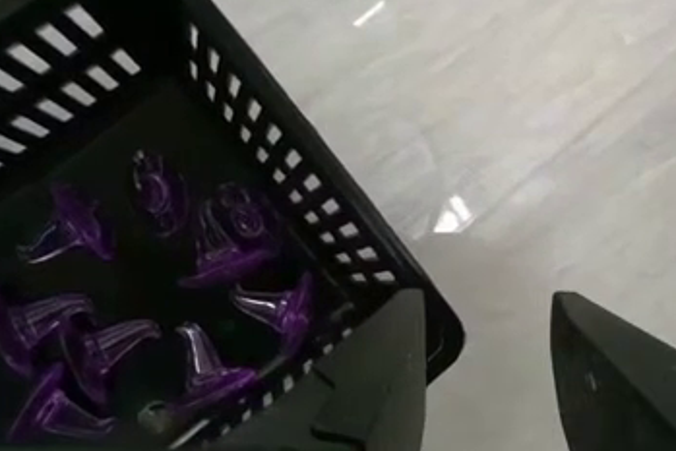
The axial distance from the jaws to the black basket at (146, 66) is 69 mm.
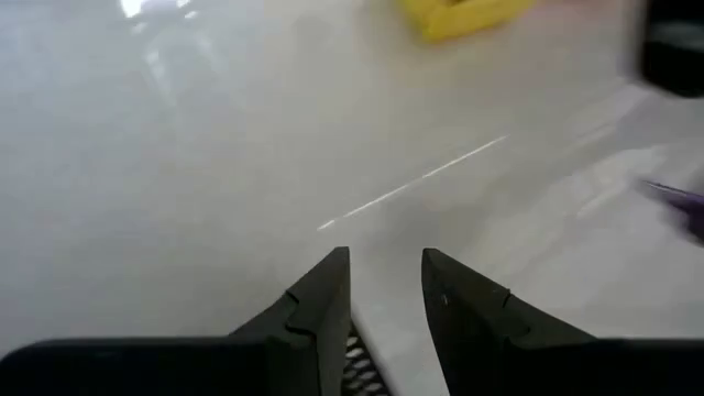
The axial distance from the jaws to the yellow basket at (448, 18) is 253 mm.
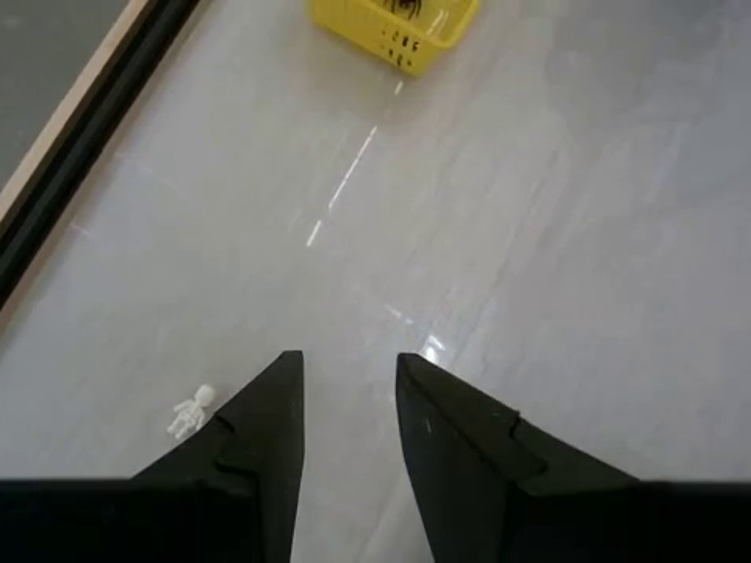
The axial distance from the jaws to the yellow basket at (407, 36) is 244 mm.
